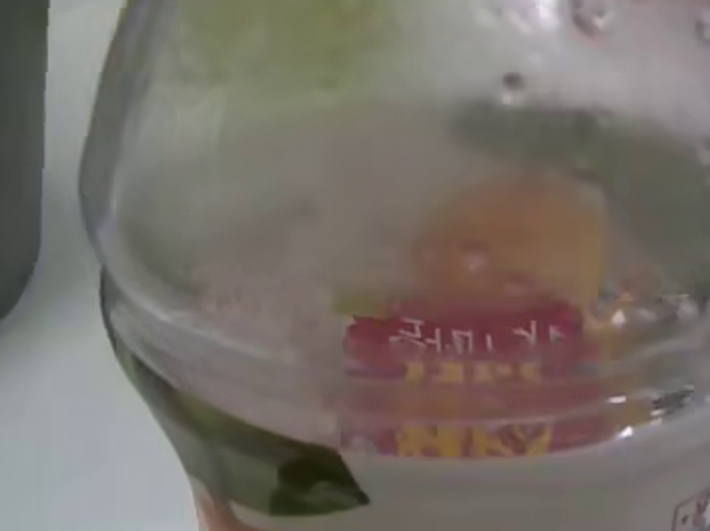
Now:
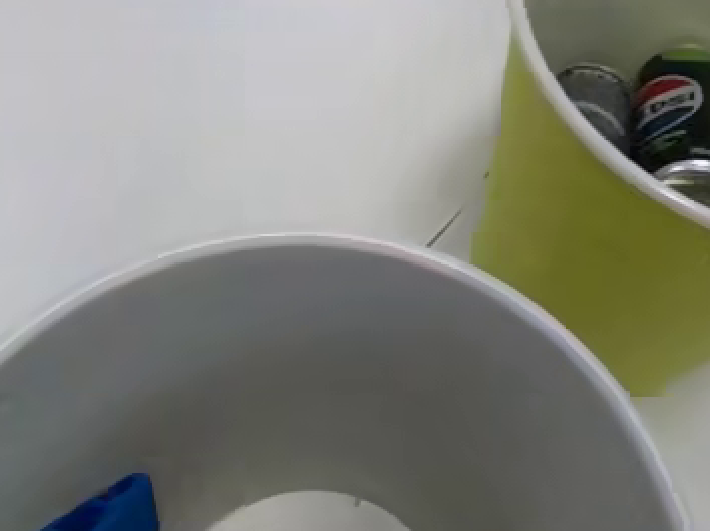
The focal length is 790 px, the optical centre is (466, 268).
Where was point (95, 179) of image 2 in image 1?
out of view
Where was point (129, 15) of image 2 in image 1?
out of view
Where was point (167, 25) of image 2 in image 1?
out of view
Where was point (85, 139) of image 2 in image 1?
out of view
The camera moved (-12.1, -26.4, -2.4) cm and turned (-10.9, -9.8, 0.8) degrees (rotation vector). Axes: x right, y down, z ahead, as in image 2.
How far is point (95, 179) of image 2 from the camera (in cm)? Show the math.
Same point in image 1: out of view, so can't triangulate
Depth by eye ≈ 48.8 cm
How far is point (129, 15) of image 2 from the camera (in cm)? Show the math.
Same point in image 1: out of view, so can't triangulate
Depth by eye ≈ 55.7 cm
